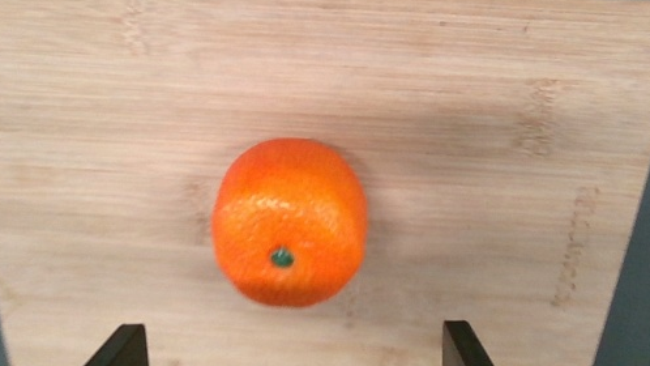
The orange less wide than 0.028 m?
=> No.
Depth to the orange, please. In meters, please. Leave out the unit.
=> 0.192
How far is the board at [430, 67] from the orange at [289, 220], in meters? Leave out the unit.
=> 0.092
